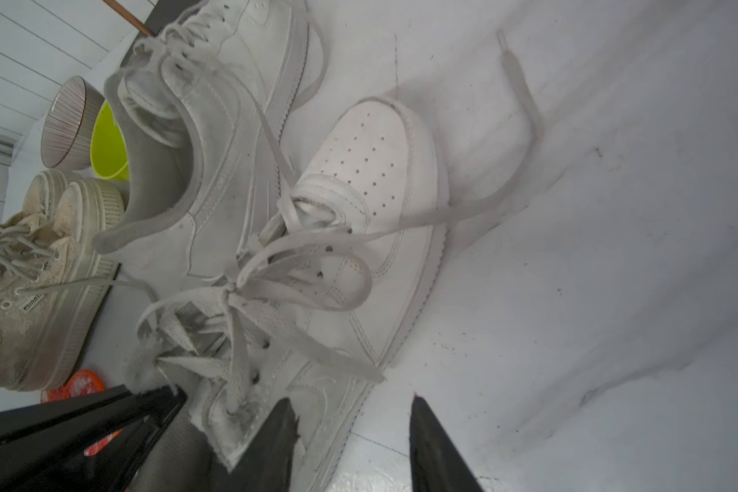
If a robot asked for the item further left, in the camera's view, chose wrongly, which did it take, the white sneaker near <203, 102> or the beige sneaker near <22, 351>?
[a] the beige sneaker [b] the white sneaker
b
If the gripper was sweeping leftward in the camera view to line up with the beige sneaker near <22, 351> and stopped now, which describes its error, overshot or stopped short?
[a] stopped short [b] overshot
a
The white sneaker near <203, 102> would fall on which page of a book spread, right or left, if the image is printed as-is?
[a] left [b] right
a
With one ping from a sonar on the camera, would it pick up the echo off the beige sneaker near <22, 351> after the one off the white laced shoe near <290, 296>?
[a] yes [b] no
a
